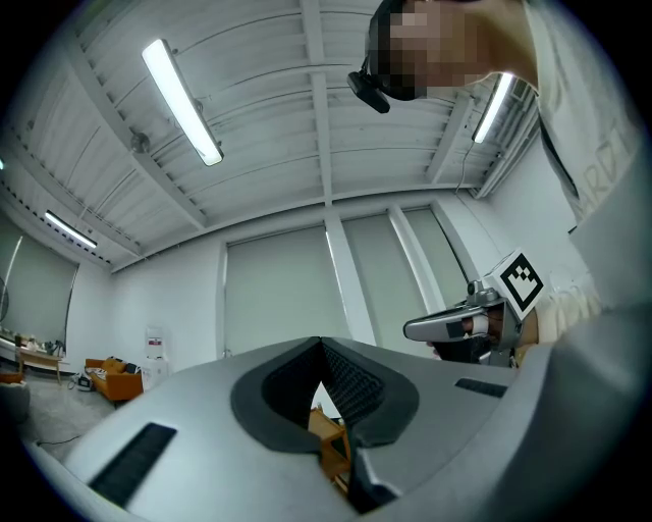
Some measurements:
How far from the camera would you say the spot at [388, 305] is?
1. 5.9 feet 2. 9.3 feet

1.

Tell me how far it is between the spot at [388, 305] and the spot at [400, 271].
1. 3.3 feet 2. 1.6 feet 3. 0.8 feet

2.

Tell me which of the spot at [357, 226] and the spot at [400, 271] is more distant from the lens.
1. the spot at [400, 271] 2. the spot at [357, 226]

2.

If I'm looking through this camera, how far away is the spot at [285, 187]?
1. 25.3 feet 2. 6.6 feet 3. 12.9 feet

2.

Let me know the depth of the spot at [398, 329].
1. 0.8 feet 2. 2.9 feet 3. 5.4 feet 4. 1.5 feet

3.

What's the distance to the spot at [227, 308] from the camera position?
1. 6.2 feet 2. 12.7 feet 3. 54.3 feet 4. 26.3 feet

1.

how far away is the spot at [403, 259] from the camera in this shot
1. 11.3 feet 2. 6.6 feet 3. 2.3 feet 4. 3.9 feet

2.

